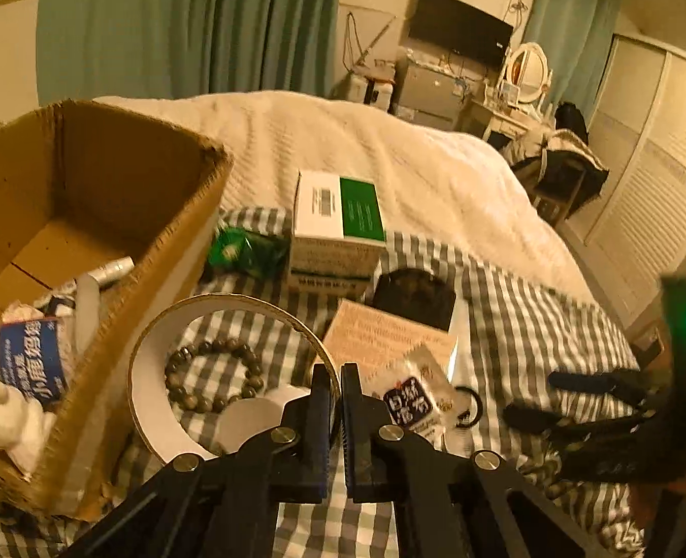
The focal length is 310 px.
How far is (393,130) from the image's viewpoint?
0.515 meters

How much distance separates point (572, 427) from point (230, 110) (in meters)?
0.637

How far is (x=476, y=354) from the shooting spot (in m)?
0.276

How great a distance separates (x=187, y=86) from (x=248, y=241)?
6.954ft

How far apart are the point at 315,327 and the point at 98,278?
208 millimetres

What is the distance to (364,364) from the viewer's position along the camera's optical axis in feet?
0.724

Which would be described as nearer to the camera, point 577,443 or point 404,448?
point 404,448

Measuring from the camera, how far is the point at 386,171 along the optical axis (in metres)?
0.445

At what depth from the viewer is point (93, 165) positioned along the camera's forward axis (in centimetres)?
22.8

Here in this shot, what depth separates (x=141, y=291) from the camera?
0.125 m

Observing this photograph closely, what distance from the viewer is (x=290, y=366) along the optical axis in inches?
9.44

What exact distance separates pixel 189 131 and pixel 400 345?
0.244 meters

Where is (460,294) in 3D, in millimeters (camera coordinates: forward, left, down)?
(316, -125, 16)

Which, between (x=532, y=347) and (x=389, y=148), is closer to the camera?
(x=532, y=347)

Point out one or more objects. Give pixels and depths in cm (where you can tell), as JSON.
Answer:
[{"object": "snack packet", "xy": [407, 403], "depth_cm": 19.7}, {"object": "bead bracelet", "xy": [215, 374]}, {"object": "green packet", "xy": [241, 250], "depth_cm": 28.8}, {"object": "cardboard box", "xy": [89, 184], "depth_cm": 24.0}, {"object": "bottle", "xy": [29, 357]}, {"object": "checked cloth", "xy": [324, 545], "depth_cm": 12.2}]

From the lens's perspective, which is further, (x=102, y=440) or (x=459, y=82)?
(x=459, y=82)

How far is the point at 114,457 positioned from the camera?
12.5cm

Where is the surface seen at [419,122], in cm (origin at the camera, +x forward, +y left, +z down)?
(180.8, -50.1, -101.7)
